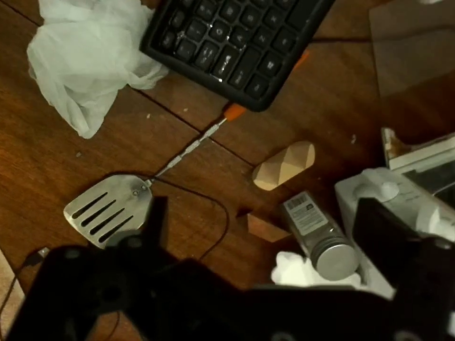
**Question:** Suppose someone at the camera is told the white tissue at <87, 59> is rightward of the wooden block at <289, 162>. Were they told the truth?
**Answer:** No

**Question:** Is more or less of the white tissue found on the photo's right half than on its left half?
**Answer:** Less

